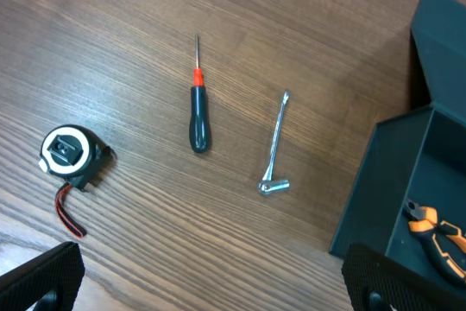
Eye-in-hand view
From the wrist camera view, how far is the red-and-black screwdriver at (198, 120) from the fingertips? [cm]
22.7
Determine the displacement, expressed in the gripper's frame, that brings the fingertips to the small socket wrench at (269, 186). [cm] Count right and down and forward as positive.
6.2, 9.8, 20.0
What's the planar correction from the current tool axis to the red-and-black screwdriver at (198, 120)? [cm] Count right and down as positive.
-1.8, 2.9
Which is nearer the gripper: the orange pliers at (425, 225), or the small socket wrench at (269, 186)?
small socket wrench
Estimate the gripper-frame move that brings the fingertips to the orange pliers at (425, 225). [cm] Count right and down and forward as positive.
25.3, 14.9, 19.3
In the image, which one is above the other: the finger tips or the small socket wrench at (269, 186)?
the small socket wrench at (269, 186)
